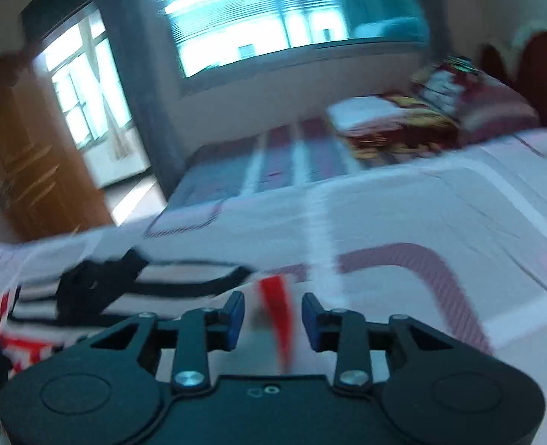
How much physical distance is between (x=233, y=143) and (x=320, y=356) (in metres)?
1.65

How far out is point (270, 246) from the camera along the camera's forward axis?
26.8cm

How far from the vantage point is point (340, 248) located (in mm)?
243

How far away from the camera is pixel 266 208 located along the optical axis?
0.33 metres

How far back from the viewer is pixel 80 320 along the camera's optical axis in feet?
0.77

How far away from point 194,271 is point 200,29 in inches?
71.49

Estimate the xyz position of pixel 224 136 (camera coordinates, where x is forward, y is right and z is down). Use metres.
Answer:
(1.740, -0.318, -0.564)

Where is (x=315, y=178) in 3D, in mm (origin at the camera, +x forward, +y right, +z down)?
(1019, 154, -165)

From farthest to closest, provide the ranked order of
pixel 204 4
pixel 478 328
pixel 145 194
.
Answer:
1. pixel 145 194
2. pixel 204 4
3. pixel 478 328

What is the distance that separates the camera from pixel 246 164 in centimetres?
131.3

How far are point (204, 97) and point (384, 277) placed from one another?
5.647ft

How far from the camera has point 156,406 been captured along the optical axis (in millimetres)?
47

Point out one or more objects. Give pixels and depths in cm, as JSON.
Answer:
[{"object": "bed sheet", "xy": [449, 210], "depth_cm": 24.5}]

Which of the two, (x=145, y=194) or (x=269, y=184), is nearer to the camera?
(x=269, y=184)

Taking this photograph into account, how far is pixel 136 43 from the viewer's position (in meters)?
1.28

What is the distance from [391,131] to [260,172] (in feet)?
1.92

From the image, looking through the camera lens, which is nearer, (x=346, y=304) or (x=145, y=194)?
(x=346, y=304)

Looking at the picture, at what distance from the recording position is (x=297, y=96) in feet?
5.30
